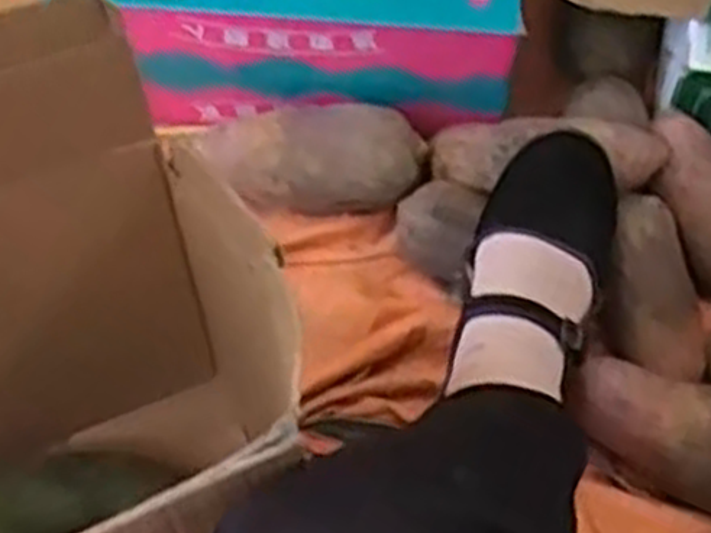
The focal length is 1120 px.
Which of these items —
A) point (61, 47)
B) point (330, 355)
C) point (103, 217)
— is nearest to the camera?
point (61, 47)

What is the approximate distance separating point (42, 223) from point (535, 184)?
0.372 m

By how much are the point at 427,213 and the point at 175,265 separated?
0.294 meters

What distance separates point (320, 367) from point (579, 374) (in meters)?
0.172

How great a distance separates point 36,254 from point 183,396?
0.203 m

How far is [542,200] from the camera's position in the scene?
0.742 metres

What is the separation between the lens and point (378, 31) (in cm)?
79.1

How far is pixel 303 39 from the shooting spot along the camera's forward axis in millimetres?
791

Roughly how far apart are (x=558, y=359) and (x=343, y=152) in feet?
0.728

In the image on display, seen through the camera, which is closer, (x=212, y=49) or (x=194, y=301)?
(x=194, y=301)

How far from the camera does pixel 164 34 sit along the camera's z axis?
812 millimetres

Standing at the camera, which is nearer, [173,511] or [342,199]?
[173,511]

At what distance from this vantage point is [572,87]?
0.880m

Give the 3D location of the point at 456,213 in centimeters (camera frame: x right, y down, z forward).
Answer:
(7.1, -3.7, 78.5)

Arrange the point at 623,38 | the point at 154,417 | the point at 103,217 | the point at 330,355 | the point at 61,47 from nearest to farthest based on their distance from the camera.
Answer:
the point at 61,47
the point at 103,217
the point at 154,417
the point at 330,355
the point at 623,38

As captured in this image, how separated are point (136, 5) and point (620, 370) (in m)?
0.415

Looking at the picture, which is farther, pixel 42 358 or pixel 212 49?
pixel 212 49

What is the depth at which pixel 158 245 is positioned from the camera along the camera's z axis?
50.9 cm

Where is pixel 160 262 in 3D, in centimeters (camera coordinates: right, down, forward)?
(-9.2, -0.2, 52.4)

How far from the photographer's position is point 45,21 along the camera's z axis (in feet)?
1.188

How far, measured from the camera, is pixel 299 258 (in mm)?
849

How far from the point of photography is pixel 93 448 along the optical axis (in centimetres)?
65.7

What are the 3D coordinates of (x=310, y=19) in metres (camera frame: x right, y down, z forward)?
(-0.032, -0.173, 0.789)
